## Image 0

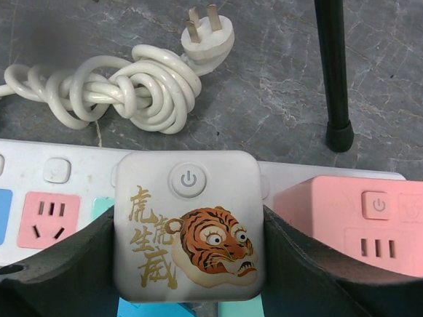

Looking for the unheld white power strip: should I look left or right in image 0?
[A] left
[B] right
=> A
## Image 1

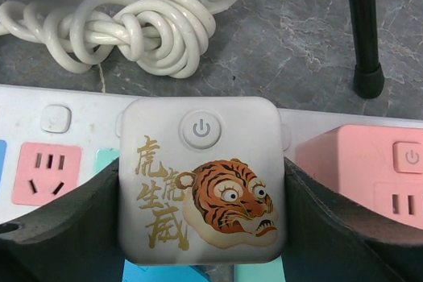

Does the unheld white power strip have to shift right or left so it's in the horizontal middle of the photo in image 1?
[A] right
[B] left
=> A
